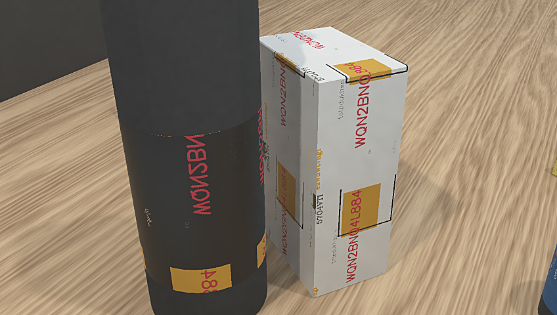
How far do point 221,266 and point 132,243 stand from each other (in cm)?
14.7

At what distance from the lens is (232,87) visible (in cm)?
29.5

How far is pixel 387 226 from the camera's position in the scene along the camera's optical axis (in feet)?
1.317

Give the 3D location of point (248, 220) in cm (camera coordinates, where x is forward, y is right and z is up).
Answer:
(34.5, -1.9, -4.1)

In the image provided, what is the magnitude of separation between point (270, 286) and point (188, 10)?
231 millimetres

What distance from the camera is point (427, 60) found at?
858 millimetres

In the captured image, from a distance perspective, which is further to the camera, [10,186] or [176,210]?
[10,186]

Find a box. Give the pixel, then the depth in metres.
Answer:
(330, 153), 0.347 metres

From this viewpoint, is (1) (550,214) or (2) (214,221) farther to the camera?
(1) (550,214)

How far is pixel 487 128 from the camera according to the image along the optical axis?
64.6 cm

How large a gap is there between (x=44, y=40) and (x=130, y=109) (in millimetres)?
555

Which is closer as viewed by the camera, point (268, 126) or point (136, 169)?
point (136, 169)

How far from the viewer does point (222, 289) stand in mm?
356

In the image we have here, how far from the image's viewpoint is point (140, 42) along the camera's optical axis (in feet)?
0.897

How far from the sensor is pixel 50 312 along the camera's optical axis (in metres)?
0.395

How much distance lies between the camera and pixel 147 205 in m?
0.330

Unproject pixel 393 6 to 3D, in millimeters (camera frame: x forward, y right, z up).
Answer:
(1163, 247, 326)

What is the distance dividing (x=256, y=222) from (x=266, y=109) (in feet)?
0.310
